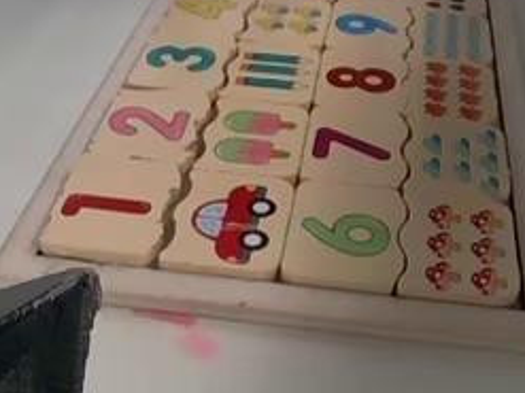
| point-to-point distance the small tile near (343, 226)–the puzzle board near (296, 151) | 3.3 cm |
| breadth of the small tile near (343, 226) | 2.6 cm |
